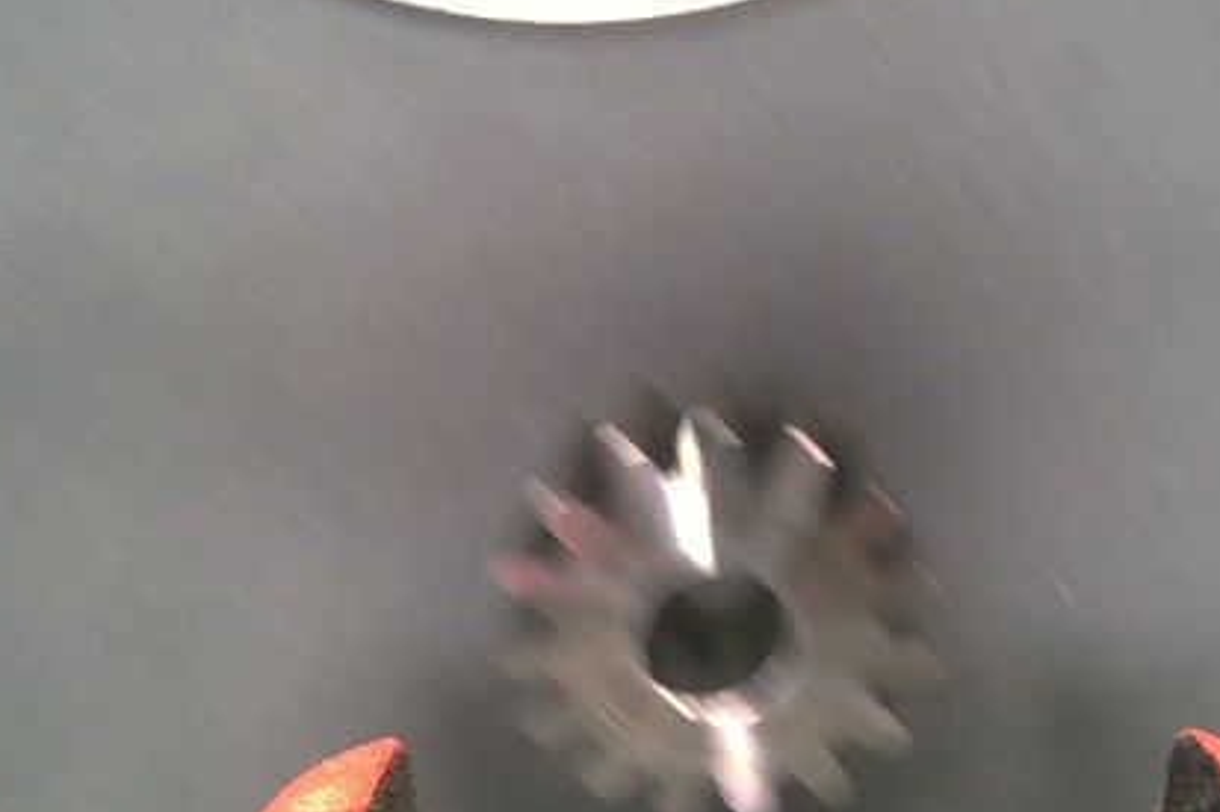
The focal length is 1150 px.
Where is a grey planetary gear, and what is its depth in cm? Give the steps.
Position in the image: (719, 639)
Opposite edges: (513, 670), (911, 570)
Span in pixels = √((911 - 513)² + (670 - 570)²) = 410 px
Real span ≈ 4.9 cm
Depth = focal length · real span / span in pixels = 1150 · 4.9 / 410 = 13.7 cm
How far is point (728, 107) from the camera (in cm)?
11.8
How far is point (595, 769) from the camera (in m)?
0.142
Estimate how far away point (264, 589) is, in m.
0.135
